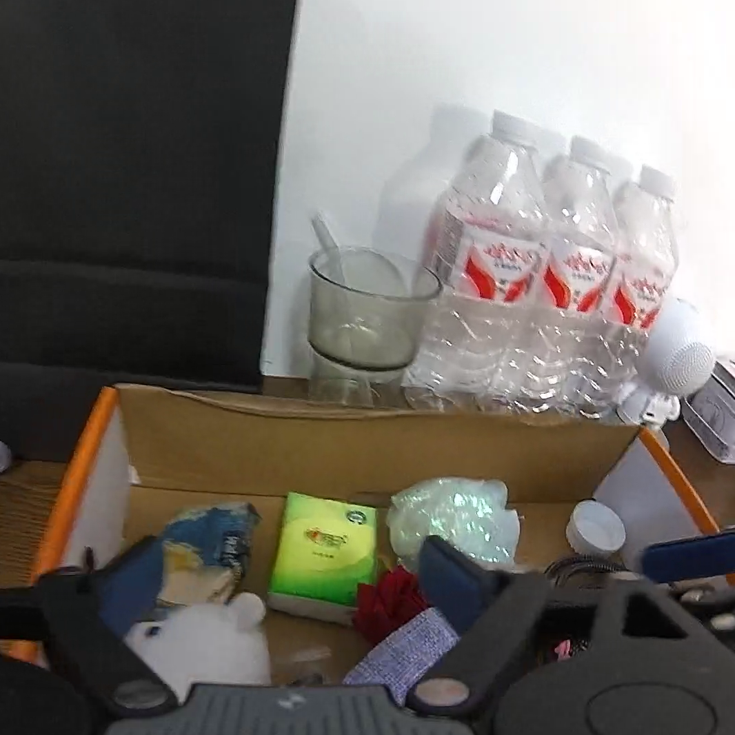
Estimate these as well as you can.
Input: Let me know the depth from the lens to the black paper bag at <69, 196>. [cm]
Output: The depth is 21.4 cm.
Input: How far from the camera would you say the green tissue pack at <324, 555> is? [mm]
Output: About 244 mm.
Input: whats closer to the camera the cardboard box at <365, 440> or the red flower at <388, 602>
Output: the red flower
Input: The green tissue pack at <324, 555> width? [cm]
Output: Around 4.9 cm across.
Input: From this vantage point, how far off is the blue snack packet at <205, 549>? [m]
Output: 0.235 m.
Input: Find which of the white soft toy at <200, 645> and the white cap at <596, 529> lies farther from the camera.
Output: It would be the white cap.
